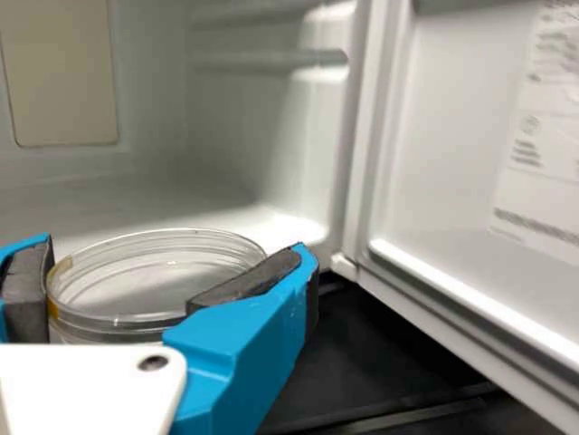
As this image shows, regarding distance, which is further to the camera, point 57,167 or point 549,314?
point 57,167

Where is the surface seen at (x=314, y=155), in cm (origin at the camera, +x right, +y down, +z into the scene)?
(2.4, -4.9, 34.2)

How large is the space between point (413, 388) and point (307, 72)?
0.825 ft

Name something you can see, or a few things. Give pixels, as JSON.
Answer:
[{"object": "dish", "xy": [148, 276]}]

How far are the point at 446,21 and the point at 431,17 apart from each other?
1.2 cm

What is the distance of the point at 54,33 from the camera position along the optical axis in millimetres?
420

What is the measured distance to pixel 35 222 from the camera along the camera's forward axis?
1.167 feet

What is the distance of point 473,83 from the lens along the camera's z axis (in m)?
0.22

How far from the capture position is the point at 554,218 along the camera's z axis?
19.5 centimetres

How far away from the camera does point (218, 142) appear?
46.3cm

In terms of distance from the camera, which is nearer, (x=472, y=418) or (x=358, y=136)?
(x=472, y=418)

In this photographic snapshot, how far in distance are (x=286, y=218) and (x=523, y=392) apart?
225 mm

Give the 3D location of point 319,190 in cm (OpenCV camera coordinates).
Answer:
(2.9, -2.0, 34.5)

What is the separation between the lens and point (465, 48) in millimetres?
224

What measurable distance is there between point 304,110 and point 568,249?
21.8 cm

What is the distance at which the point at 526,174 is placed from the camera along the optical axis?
20.4 cm

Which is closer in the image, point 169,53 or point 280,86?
point 280,86

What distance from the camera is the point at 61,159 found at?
1.484 ft
